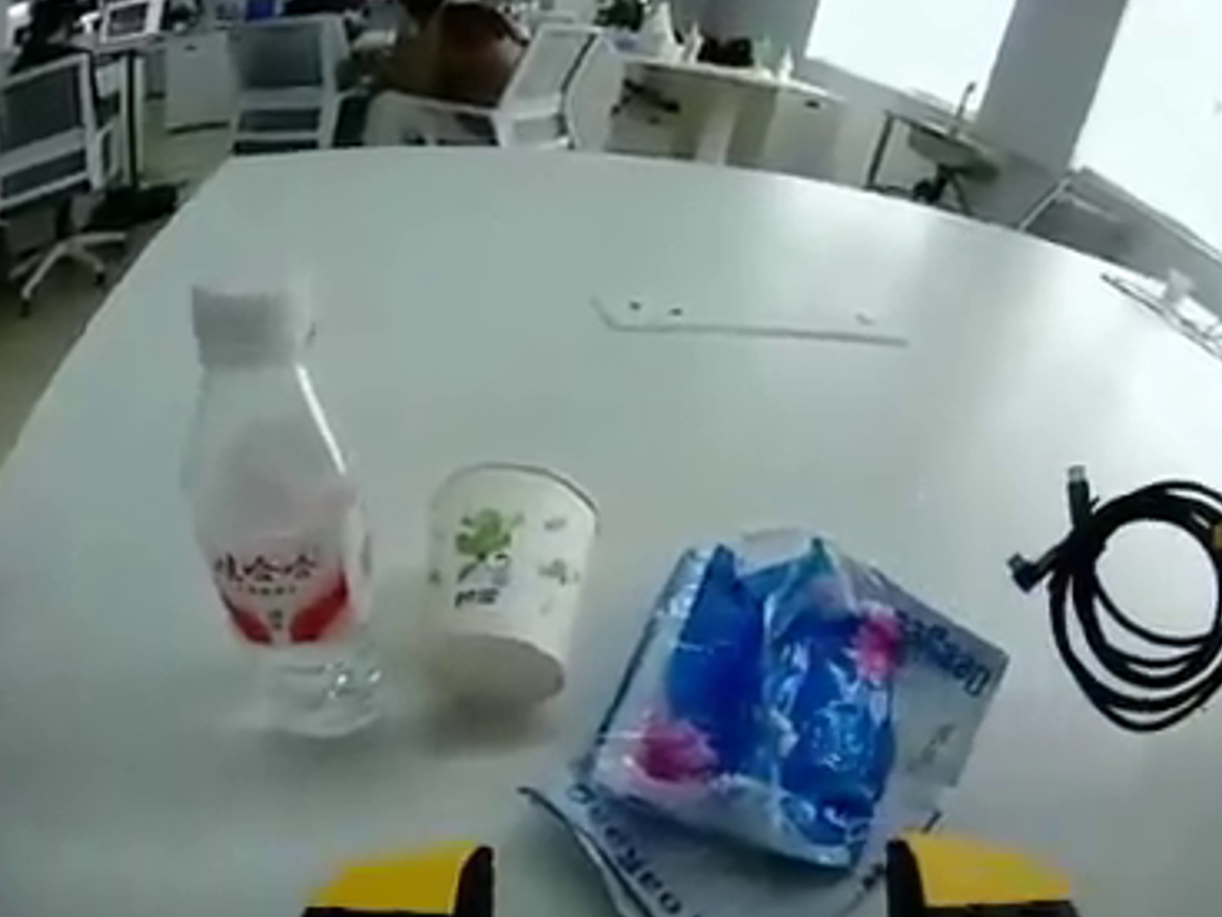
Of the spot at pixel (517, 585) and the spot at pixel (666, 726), the spot at pixel (517, 585) is higher.
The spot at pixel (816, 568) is 0.044 metres above the table.
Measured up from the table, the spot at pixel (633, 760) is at 0.025 metres.
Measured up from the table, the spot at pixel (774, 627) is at 0.035 metres.
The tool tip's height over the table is 0.121 metres.
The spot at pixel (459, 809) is 0.000 metres above the table.
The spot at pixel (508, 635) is 0.050 metres above the table.
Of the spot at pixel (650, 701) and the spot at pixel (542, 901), the spot at pixel (542, 901) is lower.
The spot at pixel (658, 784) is 0.028 metres above the table.
